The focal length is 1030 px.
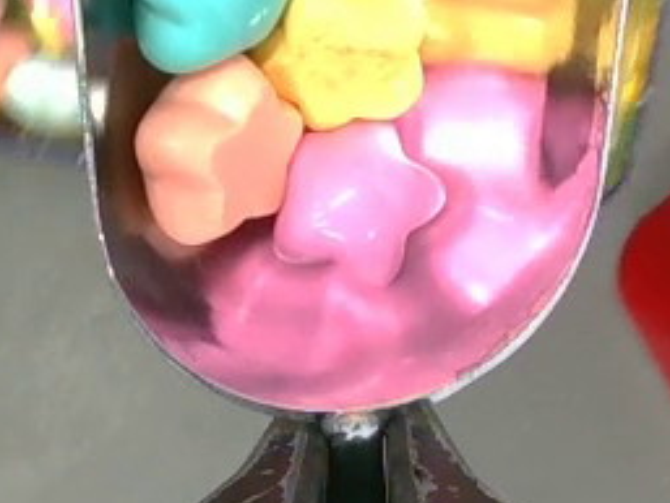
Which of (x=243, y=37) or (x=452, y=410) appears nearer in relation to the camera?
(x=243, y=37)

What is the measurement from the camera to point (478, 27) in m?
0.122

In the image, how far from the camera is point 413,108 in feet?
0.408

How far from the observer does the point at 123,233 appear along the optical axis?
0.124 metres

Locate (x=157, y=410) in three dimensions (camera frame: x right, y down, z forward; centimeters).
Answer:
(-4.6, 4.2, 27.0)

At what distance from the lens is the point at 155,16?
117 millimetres

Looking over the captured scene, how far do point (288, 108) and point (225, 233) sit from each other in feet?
0.056

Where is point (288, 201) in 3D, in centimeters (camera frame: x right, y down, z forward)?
(-0.6, -0.6, 12.5)

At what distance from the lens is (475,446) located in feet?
0.990

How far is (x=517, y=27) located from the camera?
0.399 feet

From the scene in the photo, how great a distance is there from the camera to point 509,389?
0.300m

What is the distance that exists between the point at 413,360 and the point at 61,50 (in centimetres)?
13.4

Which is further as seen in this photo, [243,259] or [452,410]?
[452,410]

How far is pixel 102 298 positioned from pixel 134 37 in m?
0.148

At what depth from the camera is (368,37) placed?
0.121 meters

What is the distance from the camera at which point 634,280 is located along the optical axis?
29.3 centimetres

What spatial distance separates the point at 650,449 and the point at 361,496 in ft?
0.744

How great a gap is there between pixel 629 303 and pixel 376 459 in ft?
0.642

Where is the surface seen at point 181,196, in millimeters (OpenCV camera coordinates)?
(-18, -6, 122)

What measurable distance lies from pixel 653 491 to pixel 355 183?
0.241 m
